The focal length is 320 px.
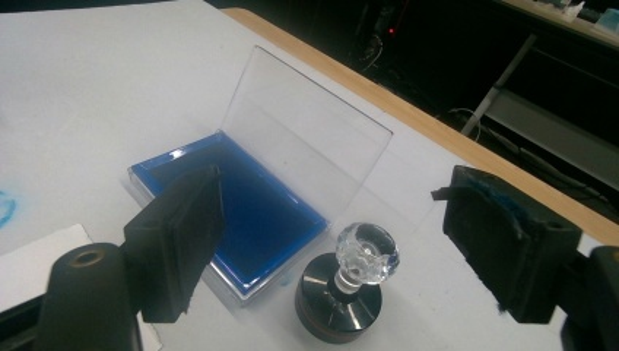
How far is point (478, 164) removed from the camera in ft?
1.339

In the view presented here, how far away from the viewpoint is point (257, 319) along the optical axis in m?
0.196

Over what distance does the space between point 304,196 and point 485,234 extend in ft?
0.627

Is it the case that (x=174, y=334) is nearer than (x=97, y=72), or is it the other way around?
(x=174, y=334)

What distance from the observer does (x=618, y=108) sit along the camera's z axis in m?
1.195

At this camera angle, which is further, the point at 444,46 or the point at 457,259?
the point at 444,46

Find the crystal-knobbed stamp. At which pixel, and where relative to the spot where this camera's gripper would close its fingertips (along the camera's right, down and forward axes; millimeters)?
(343, 293), offset (12, 60, 74)

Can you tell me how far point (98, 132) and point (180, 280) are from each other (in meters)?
0.266

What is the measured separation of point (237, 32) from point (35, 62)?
0.854 ft

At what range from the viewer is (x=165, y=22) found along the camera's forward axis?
45.7 centimetres

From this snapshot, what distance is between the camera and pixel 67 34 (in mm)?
376

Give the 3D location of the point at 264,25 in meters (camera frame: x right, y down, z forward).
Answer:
(-0.079, -0.276, 0.579)

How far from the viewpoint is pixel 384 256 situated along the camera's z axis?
0.535 ft

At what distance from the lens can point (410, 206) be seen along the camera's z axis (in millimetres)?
299

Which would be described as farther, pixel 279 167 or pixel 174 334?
pixel 279 167

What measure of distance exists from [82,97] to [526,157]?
173.2cm

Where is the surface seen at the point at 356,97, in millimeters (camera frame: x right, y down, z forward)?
(67, -108, 432)

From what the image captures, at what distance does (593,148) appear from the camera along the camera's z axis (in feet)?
4.250
